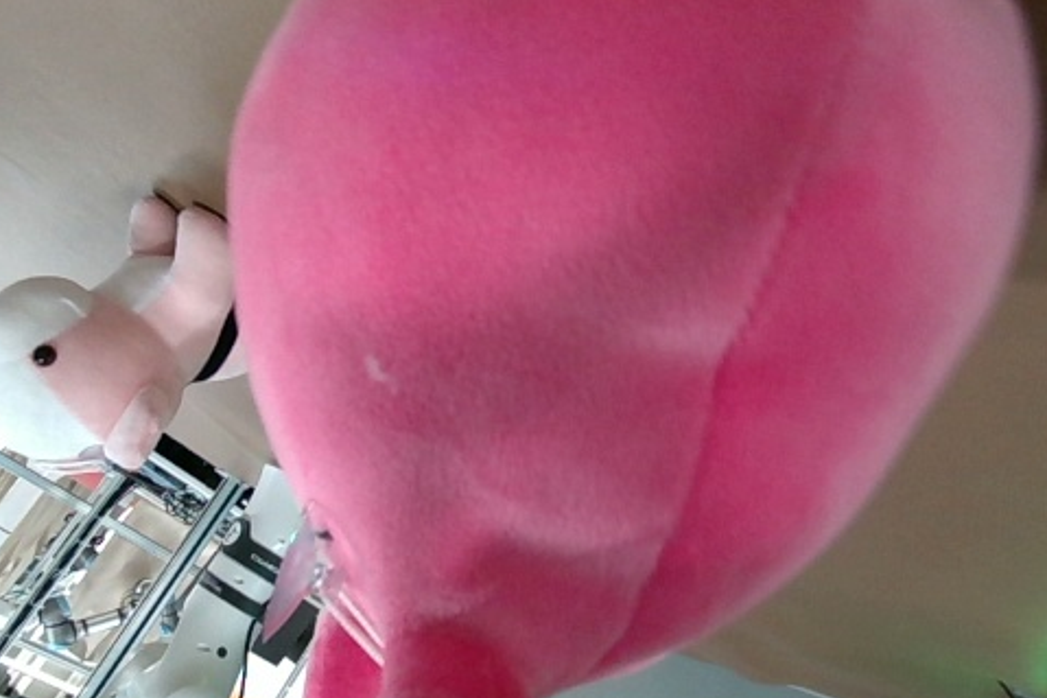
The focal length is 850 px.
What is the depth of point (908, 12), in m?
0.120
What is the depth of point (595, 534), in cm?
12.5
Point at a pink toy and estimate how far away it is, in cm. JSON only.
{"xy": [628, 195], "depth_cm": 11.1}
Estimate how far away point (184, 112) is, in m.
0.402
